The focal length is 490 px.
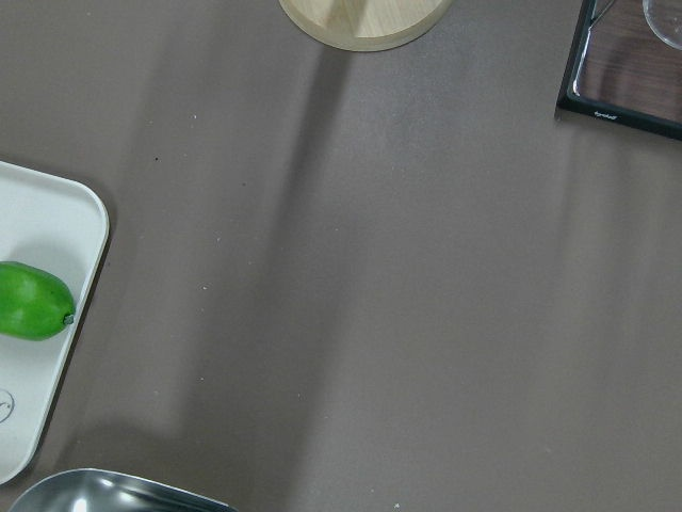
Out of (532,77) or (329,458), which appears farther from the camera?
(532,77)

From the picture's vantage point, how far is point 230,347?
35.5 cm

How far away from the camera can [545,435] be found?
342 mm

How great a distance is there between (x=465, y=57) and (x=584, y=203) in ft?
0.47

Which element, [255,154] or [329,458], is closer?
[329,458]

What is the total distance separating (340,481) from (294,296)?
0.435 ft

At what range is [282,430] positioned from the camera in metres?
0.35

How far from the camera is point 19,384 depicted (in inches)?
13.91

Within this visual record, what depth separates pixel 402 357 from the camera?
35.1 cm

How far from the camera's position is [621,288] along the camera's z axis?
35.3 centimetres

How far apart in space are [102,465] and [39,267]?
151 millimetres

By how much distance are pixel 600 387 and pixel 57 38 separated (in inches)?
19.17

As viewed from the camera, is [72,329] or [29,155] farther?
[29,155]

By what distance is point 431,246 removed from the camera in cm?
36.1

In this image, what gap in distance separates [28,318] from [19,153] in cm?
14.0

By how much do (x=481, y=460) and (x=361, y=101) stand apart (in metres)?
0.27

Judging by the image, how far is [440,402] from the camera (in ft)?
1.14

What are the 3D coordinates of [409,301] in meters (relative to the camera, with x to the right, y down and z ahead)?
(0.049, 0.034, 0.356)

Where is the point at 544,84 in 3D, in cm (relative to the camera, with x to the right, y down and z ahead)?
(15.3, -12.9, 37.4)

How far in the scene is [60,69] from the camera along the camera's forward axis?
385mm

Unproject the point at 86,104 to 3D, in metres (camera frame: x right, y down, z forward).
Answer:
(-0.198, -0.116, 0.381)
